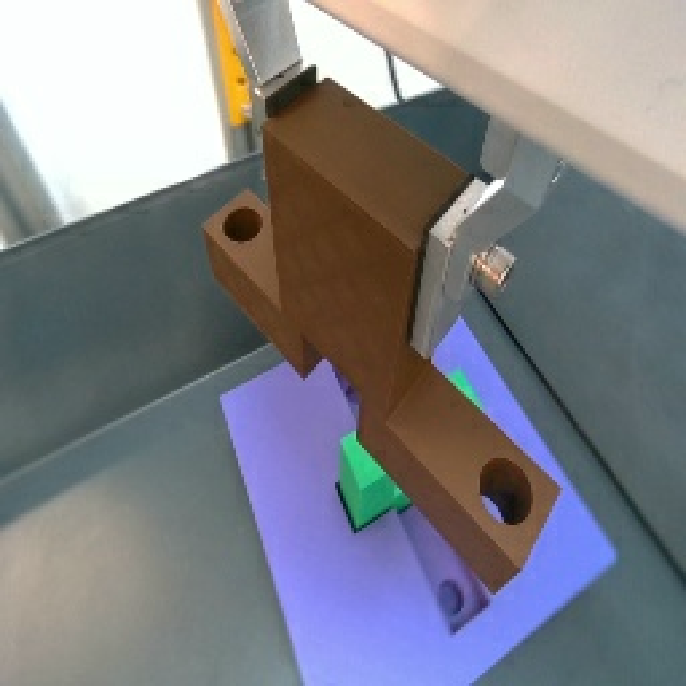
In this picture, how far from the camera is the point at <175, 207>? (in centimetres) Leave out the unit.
35.2
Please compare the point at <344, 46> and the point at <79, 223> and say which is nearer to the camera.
point at <79, 223>
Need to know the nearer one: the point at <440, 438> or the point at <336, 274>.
point at <336, 274>
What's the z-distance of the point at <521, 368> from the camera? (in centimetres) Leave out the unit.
44.2
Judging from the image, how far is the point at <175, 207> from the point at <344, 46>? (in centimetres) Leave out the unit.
23.2
